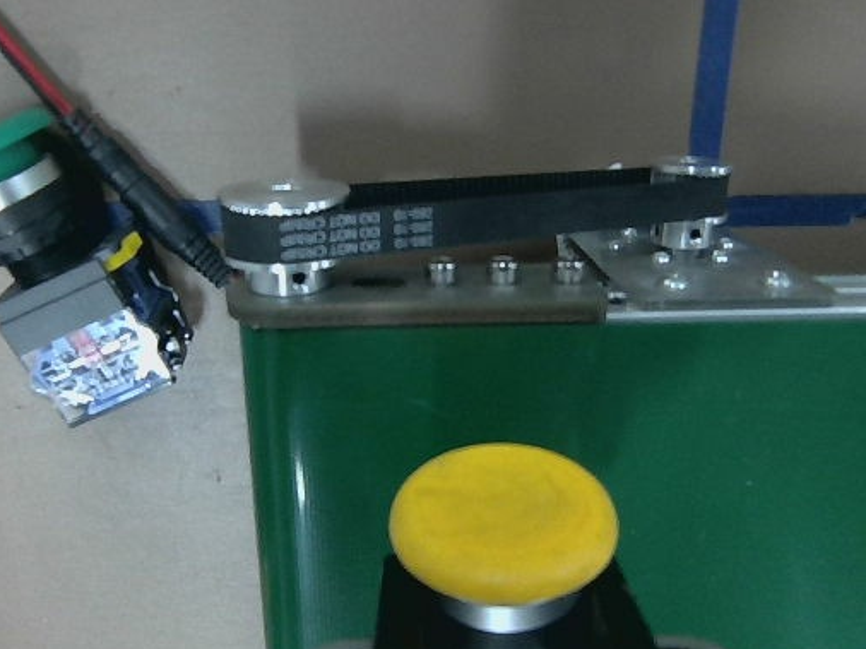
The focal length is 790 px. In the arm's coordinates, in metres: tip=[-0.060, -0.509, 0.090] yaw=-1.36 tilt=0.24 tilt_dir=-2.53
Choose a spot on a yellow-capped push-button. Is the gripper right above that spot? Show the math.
Yellow-capped push-button: at (497, 524)
Where the gripper would land: (445, 394)
Error right in the picture ≈ -0.002 m
Error up in the picture ≈ 0.027 m, after correcting for the viewing angle (in raw pixels, the point is below the landing spot)
Picture right, in the arm's axes = (cos(yaw), sin(yaw)) = (cos(-1.36), sin(-1.36)) = (0.209, -0.978)
Picture up, in the arm's axes = (-sin(yaw), cos(yaw)) = (0.978, 0.209)
Move = error right * picture right + error up * picture up = -0.002 * (0.209, -0.978) + 0.027 * (0.978, 0.209) = (0.026, 0.008) m
Target = tip + move = (-0.060, -0.509) + (0.026, 0.008) = (-0.034, -0.501) m
Distance to move = sqrt(0.026^2 + 0.008^2) = 0.027 m
Lined up (within 0.02 m)? 0.027 >= 0.02, so no
